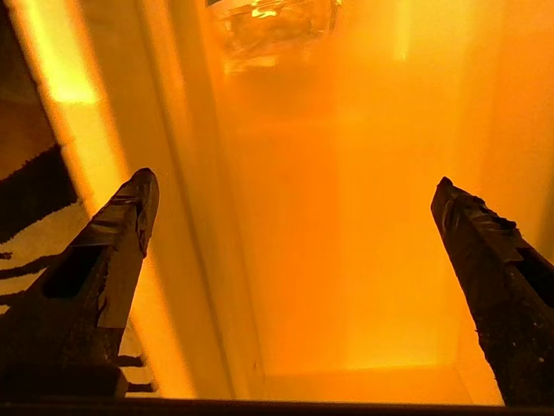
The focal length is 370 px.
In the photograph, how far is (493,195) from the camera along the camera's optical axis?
23.2 centimetres

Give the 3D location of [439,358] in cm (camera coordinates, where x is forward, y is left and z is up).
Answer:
(32.2, -13.9, -12.9)

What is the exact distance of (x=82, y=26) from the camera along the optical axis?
0.12 m

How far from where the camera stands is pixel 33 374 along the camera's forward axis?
57mm

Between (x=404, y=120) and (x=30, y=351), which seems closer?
(x=30, y=351)

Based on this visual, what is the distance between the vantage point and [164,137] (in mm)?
173

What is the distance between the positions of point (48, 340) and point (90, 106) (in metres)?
0.09

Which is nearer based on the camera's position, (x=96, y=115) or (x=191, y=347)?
(x=96, y=115)

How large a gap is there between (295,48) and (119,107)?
0.13 metres

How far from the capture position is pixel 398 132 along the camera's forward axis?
0.798ft

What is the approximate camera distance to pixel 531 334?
7.9 centimetres

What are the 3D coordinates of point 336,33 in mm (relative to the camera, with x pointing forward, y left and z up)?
(221, -35, 103)

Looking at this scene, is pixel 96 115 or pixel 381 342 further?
pixel 381 342

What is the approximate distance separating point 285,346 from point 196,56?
23.6cm

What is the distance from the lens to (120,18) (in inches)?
5.53

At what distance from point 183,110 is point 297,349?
0.734 ft

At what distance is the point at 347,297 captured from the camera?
29.7cm

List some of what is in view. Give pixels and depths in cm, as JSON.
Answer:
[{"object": "white drawer floor", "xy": [343, 260], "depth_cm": 28.4}, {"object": "bottle", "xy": [272, 29], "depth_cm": 22.0}]
